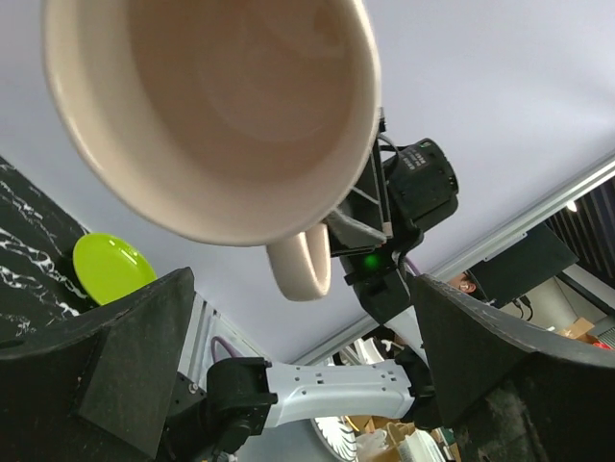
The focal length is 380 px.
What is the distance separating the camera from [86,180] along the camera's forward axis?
609mm

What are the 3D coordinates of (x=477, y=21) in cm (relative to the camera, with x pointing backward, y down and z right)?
(-57.8, -33.2, 26.3)

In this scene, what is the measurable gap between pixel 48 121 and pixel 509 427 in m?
0.690

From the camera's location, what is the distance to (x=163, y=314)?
0.116 meters

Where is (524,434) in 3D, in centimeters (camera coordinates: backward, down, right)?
(-7.5, 4.0, 4.3)

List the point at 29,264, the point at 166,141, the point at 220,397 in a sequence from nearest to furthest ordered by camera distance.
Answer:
1. the point at 166,141
2. the point at 220,397
3. the point at 29,264

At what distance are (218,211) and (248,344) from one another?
2.359ft

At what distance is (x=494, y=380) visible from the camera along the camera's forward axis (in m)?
0.086

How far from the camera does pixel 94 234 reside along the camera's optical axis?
55.5 cm

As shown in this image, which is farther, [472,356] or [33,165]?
[33,165]

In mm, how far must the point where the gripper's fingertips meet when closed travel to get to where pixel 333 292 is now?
644

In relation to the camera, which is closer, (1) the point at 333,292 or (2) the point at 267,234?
(2) the point at 267,234

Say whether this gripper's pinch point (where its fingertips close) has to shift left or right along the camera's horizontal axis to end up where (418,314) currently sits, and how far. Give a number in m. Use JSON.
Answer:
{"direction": "right", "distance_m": 0.044}

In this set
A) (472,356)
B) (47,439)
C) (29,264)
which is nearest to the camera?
(47,439)

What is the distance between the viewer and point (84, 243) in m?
0.528

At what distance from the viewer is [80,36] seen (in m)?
0.098

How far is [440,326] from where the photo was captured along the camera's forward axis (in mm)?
119

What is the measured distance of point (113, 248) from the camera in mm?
580

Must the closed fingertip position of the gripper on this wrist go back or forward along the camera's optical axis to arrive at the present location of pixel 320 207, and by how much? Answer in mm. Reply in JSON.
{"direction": "back", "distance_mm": 41}

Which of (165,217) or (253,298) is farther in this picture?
(253,298)

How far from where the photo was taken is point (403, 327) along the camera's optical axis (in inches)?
15.59

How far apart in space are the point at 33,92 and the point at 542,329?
2.271ft

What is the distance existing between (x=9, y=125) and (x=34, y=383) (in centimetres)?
66.6

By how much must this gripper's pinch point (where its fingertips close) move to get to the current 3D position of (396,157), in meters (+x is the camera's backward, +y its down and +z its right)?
(-0.163, -0.084, 0.075)

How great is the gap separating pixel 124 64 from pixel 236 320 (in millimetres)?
719

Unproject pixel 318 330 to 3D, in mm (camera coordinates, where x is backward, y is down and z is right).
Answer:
(-826, 211, 21)

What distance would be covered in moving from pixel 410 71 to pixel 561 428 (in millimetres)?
624
